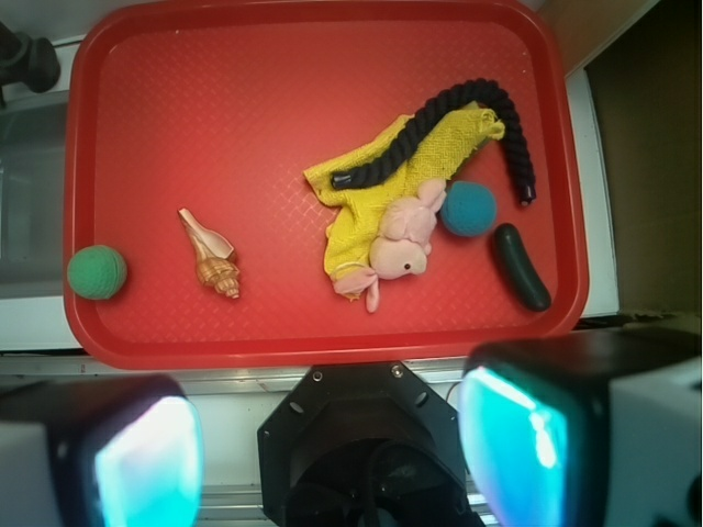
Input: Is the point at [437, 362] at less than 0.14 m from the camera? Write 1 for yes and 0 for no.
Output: 0
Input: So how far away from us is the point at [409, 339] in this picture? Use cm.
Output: I'd say 27.0 cm.
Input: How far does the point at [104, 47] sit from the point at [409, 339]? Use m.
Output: Around 0.345 m, point to point.
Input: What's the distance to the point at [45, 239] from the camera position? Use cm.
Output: It's roughly 28.4 cm from the lens.
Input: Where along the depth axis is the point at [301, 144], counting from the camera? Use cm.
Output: The point at [301, 144] sits about 28.5 cm away.
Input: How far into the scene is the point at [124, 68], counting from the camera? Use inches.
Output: Maybe 11.3 in.
